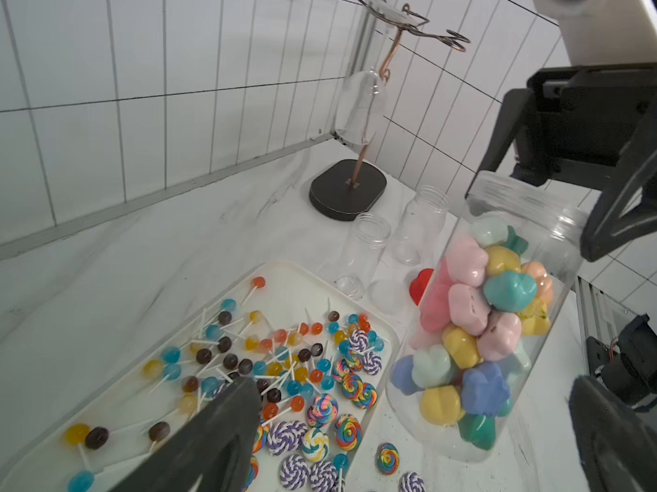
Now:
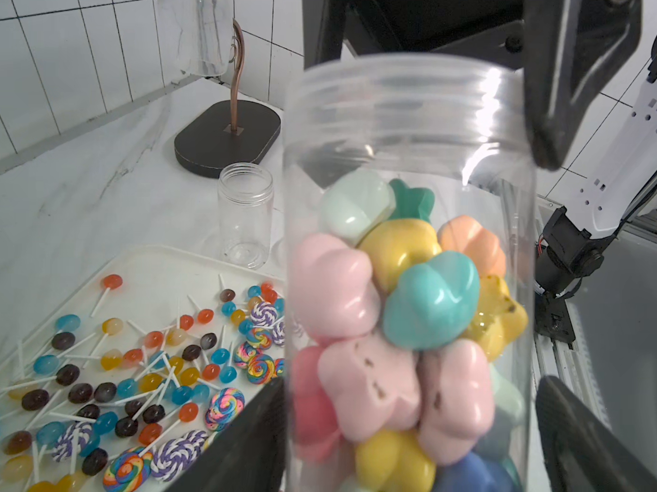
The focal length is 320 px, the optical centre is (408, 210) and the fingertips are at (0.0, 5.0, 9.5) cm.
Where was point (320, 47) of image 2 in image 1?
[497, 153]
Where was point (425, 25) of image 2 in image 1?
[565, 143]
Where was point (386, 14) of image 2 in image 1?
[543, 127]
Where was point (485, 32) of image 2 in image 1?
[599, 166]
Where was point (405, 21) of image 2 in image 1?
[553, 136]
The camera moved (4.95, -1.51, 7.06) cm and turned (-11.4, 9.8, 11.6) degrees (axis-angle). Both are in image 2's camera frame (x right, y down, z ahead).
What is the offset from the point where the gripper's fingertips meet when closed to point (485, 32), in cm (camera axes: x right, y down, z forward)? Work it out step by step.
In image 1: (599, 166)
Lens distortion: small
With the camera's turn undone = (599, 166) rotated by (11.4, -9.8, -11.6) degrees = (521, 73)
Disparity in y = 73 - 32 = 41 px
Pixels from centre = 73 - 210 = -137 px
Depth = (focal length * move down - pixels from centre * move ahead) / disparity = (320 * (-1.51) - (-137) * 7.06) / 41 = (-483.2 - (-967.22)) / 41 = 484.02 / 41 = 11.8 cm
Right of the camera ~ 2.8 cm
Down from the camera ~ -6.2 cm
From the fingertips = (right, down, depth) - fingertips = (2.8, -6.2, 11.8) - (0.0, 5.0, 9.5) = (2.8, -11.2, 2.3) cm
Between the fingers? no
